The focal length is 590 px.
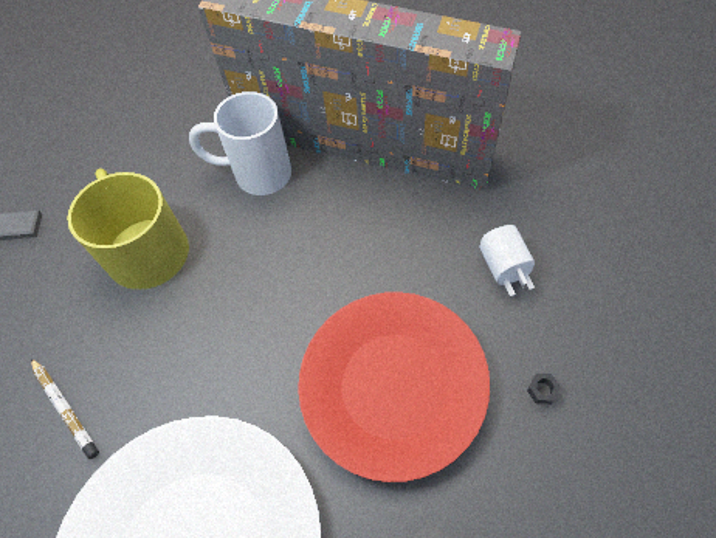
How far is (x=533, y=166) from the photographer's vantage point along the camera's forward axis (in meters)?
0.692

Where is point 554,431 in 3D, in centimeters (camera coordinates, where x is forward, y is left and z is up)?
(55.1, -18.3, -15.1)

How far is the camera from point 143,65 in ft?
2.622

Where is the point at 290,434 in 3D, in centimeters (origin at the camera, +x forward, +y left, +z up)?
(56.6, 6.1, -15.2)

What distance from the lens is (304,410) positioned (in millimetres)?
554

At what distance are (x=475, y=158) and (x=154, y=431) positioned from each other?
41.1 centimetres

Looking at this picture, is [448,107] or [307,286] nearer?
[448,107]

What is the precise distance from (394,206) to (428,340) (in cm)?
16.6

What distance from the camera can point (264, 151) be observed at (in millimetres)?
628

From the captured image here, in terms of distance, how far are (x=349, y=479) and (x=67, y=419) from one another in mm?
263

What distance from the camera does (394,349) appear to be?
23.36 inches

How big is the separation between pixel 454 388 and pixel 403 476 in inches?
3.75

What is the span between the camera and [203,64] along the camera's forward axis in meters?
0.796

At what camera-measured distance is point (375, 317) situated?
0.601 meters

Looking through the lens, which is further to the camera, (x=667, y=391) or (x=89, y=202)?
(x=89, y=202)

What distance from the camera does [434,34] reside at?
1.760 ft
